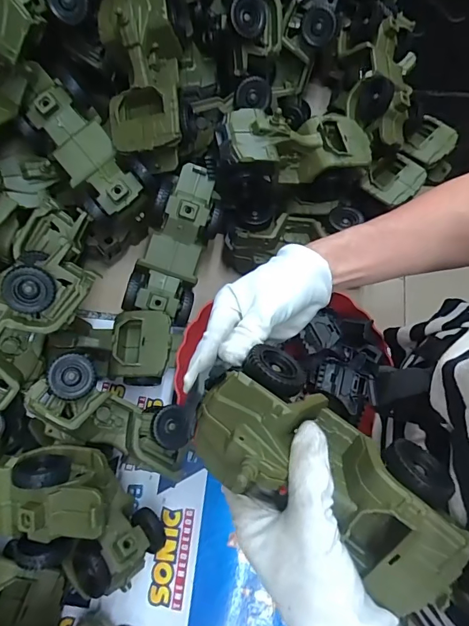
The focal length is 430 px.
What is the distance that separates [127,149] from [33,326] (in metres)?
0.210

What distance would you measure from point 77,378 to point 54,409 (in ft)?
0.118

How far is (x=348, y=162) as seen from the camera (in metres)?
0.488

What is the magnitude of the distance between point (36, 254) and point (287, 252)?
10.46 inches

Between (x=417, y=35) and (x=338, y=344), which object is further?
(x=417, y=35)

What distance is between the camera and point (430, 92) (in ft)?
3.648

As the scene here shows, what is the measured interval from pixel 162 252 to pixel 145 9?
250mm

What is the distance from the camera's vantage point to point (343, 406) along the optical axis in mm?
473

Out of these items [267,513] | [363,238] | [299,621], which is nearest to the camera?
[299,621]

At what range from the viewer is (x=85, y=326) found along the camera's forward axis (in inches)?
21.01

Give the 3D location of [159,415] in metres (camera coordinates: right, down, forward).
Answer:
(-0.076, 0.105, 0.437)

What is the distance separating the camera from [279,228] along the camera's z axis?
517 mm

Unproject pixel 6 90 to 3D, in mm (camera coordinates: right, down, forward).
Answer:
(-229, -224, 430)

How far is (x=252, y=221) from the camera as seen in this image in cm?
52.8

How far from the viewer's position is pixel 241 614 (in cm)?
44.6

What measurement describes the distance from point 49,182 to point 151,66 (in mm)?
174

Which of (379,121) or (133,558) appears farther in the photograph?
(379,121)

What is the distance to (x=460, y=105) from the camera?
3.716 feet

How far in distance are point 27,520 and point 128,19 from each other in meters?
0.477

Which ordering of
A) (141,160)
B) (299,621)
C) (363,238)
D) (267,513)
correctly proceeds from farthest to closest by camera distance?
(141,160) > (363,238) > (267,513) > (299,621)

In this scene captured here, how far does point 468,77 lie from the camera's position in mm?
1067

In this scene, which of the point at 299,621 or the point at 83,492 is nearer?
the point at 299,621

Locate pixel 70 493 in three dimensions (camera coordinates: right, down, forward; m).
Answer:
(-0.137, 0.150, 0.356)
